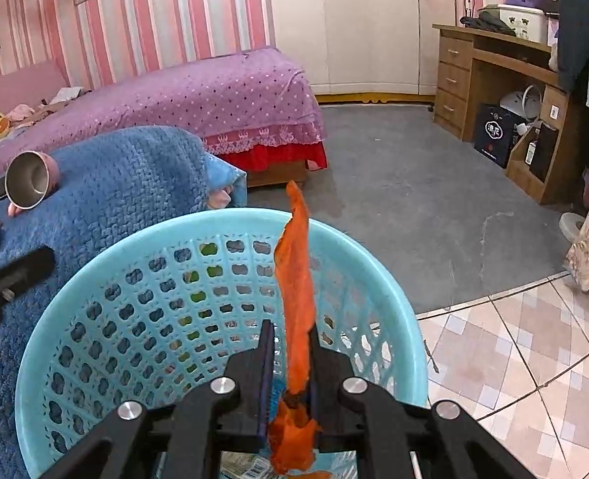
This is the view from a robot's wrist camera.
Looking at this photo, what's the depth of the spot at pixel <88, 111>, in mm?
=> 1020 mm, roughly.
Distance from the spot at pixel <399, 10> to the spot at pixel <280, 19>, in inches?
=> Close to 37.8 in.
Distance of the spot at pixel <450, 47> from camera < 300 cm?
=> Yes
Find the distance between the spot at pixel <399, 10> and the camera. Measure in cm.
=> 181.8 cm.
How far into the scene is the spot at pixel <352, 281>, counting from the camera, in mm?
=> Roughly 197 mm.
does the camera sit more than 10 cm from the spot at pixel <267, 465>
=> Yes
